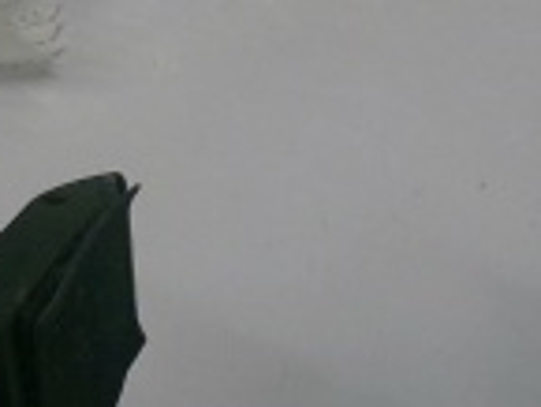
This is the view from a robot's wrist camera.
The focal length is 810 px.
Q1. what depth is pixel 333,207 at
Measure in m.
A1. Pixel 333,207 sits about 0.177 metres away.

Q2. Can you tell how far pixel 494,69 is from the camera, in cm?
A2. That's 20.4 centimetres.

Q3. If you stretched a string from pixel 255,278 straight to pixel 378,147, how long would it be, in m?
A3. approx 0.046 metres

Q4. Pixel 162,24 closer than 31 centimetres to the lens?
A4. yes

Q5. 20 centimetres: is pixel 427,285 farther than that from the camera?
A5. no

